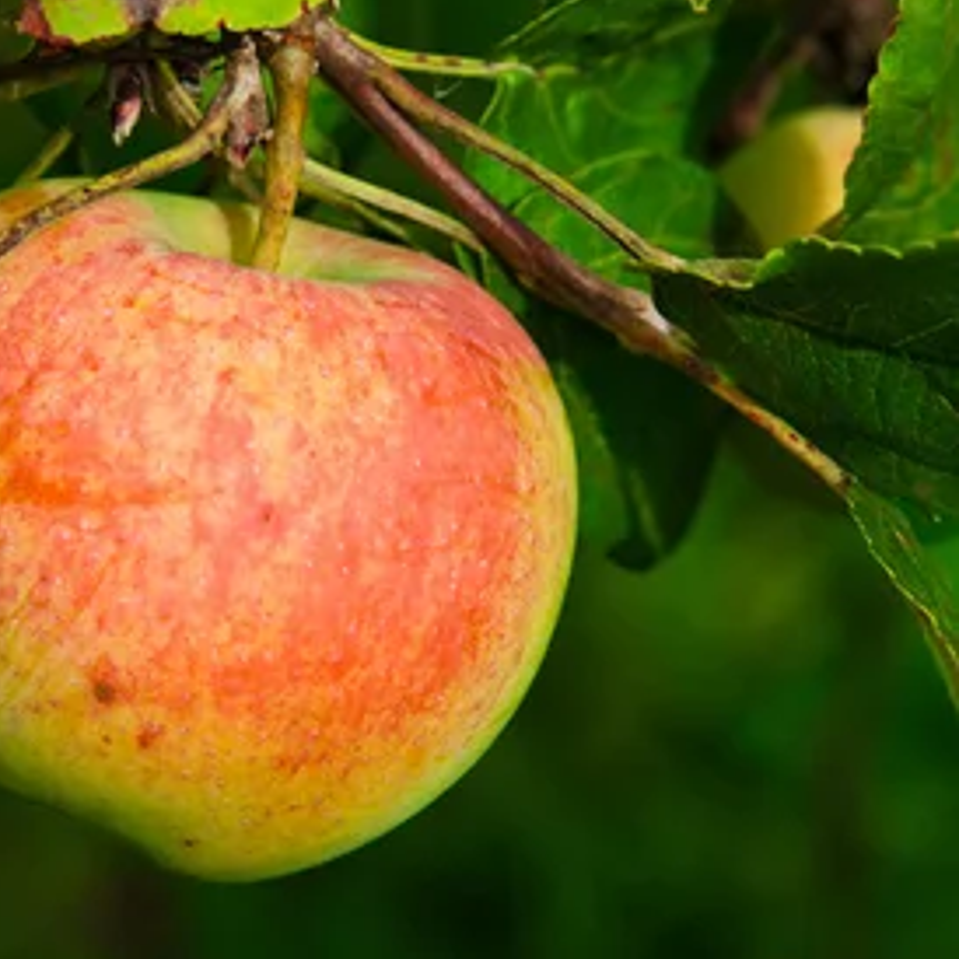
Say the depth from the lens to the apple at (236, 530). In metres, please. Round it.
I'd say 0.41 m.
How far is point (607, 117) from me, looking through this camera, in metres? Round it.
Close to 0.48 m.
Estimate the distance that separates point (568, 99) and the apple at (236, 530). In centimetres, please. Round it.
Estimated: 9 cm.
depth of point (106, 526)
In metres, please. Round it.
Roughly 0.41 m.
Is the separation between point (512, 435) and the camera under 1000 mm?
Yes.
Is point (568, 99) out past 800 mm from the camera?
No.
